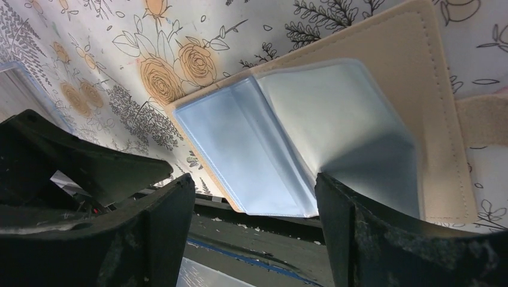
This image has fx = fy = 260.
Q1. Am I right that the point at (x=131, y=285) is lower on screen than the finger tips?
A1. Yes

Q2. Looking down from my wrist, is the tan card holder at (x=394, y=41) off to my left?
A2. No

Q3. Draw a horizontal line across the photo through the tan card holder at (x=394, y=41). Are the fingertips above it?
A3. No

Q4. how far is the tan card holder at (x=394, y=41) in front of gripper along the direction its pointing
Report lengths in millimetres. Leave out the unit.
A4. 6

